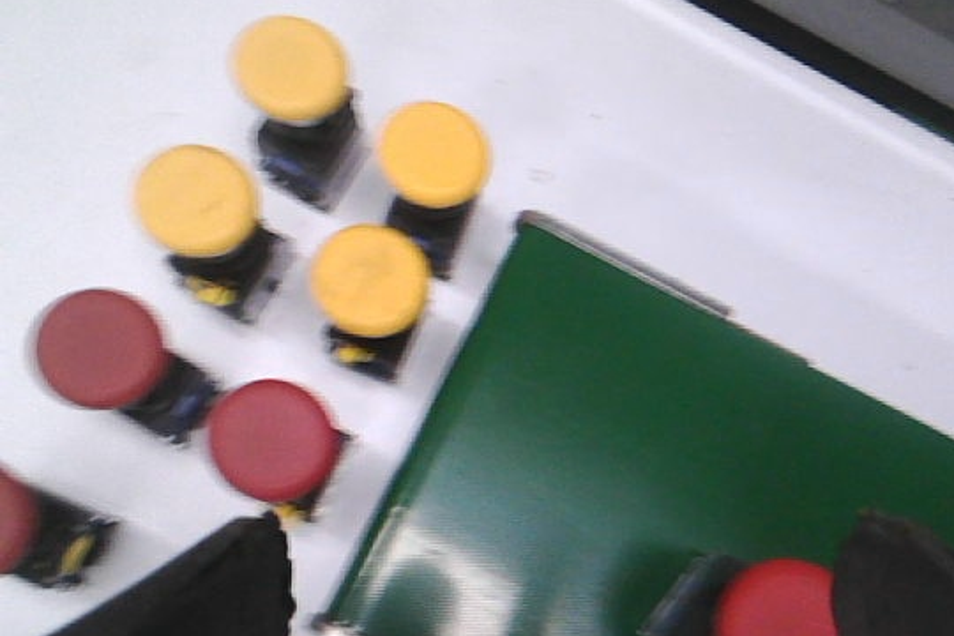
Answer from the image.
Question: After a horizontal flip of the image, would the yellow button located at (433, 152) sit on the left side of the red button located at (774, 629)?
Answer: no

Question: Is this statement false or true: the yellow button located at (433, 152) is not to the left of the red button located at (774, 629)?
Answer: false

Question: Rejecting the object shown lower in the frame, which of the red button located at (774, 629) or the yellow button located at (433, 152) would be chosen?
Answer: the yellow button

